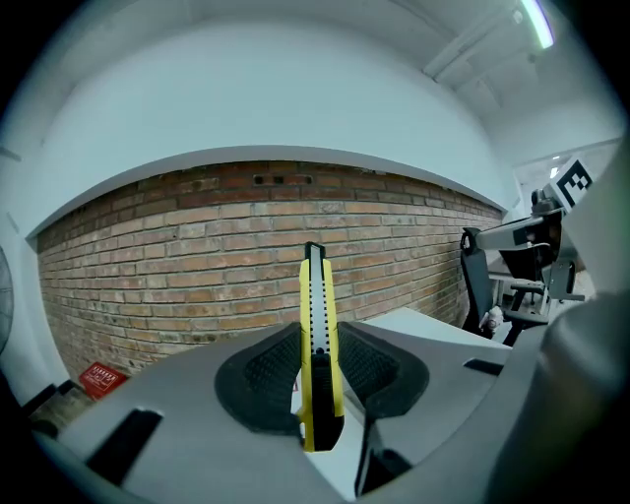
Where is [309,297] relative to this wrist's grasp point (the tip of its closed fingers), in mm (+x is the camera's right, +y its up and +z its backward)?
(-13, 19, 1)

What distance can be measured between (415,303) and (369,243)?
45.0 centimetres

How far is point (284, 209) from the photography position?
20.63 inches

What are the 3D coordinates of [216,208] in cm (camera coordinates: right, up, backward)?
(-35.5, 15.4, -45.8)

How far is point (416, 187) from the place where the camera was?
2.301ft

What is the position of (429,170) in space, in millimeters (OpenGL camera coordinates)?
(536, 383, -552)

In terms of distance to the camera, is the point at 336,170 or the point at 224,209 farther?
the point at 336,170

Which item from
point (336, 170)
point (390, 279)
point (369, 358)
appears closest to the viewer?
point (369, 358)

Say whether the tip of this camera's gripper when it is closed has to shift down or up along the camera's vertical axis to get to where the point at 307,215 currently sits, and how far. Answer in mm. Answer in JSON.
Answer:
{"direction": "up", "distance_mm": 190}

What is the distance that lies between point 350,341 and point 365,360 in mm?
16

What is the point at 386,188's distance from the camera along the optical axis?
2.110 ft

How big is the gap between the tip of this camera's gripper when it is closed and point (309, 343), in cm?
2.3

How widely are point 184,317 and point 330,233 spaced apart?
64.3cm

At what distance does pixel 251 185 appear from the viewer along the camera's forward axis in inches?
19.33

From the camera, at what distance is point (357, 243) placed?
601 mm

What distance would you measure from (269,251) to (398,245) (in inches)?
22.70

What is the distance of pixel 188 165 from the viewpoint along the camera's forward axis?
1.211ft

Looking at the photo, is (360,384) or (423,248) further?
(423,248)

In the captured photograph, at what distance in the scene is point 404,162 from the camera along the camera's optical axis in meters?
0.506

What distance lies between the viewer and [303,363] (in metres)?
0.089

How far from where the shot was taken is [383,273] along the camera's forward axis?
2.081 feet

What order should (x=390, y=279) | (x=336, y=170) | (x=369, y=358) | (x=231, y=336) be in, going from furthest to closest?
(x=390, y=279) > (x=336, y=170) > (x=231, y=336) > (x=369, y=358)

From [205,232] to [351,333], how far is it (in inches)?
22.13

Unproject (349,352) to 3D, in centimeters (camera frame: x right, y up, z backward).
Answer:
(2.1, -6.2, -8.0)

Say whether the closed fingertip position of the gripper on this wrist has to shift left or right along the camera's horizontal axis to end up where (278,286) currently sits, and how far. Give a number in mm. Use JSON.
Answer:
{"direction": "left", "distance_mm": 145}

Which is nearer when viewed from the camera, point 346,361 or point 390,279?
point 346,361

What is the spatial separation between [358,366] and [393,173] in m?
0.829
